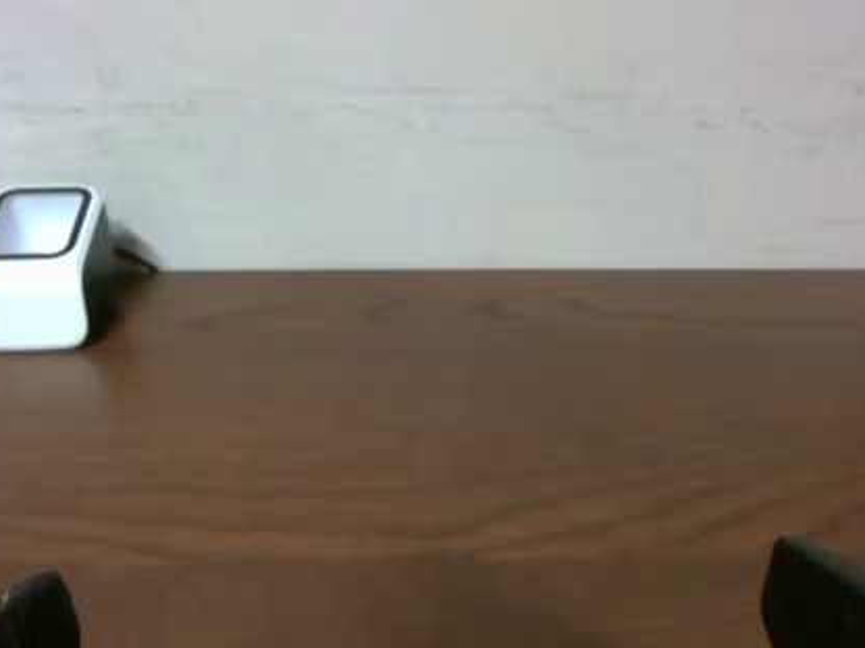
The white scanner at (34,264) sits 0.45m from the gripper's fingertips.
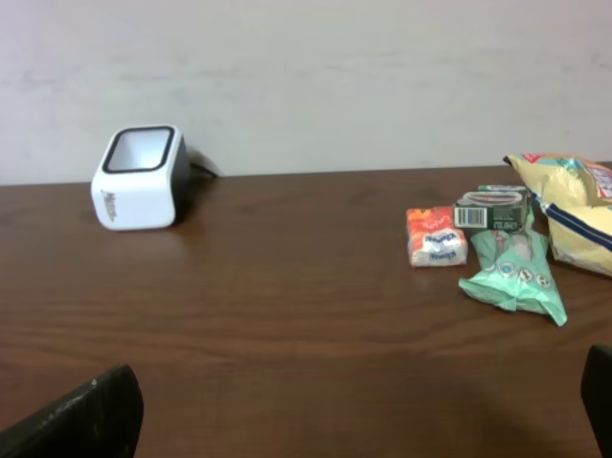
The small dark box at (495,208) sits 0.33m from the gripper's fingertips.
